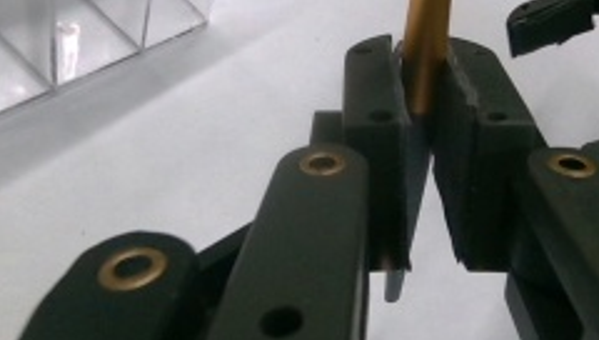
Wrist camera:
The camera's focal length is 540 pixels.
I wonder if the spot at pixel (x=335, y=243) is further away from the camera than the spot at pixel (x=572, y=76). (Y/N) N
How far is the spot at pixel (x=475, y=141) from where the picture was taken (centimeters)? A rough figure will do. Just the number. 8
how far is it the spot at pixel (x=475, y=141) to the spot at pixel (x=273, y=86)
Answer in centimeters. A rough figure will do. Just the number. 20
